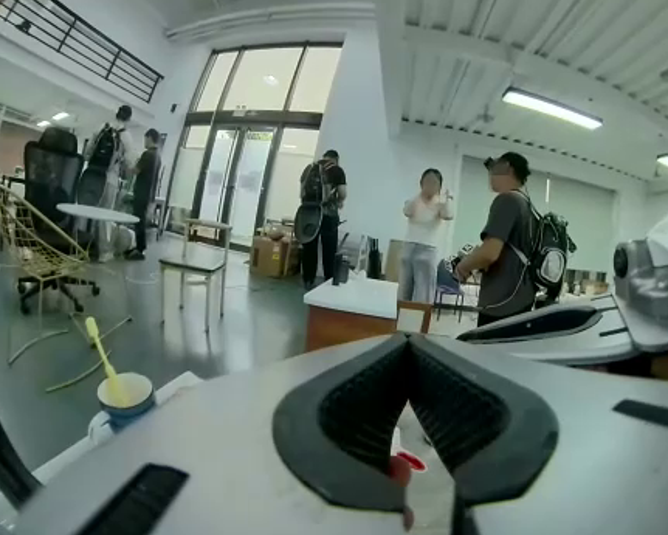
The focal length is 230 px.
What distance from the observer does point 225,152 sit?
426.5 centimetres

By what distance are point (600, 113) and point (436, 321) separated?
131.34 inches

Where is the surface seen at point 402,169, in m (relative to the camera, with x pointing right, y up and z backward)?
(0.978, 1.460, -3.186)

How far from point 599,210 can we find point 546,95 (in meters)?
2.968

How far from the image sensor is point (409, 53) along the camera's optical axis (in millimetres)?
1610

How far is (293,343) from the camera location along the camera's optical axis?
5.515 ft

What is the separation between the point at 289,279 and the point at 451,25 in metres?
3.285

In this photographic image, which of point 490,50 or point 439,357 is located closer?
point 439,357

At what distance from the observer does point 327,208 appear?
2531mm

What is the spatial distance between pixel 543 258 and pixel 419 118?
3.048m

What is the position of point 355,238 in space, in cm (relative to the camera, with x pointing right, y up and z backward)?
(27.8, 38.6, -309.4)

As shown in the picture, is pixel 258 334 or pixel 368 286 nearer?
pixel 368 286

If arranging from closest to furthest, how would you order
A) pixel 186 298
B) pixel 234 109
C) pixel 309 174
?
pixel 186 298, pixel 309 174, pixel 234 109

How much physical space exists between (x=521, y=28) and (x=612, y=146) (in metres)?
2.832

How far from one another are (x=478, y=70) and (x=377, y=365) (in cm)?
274.1

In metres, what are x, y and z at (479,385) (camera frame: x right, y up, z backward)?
(0.042, -0.039, -0.061)

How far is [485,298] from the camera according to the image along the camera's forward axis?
1.011 meters

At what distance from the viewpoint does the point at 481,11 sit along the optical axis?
851 millimetres

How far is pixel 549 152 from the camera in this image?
2.505 metres

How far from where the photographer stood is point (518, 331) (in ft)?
0.401

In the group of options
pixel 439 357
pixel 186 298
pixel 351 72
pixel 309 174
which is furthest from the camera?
pixel 351 72

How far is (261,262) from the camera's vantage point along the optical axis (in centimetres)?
320.2

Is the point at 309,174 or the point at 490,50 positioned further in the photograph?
the point at 309,174
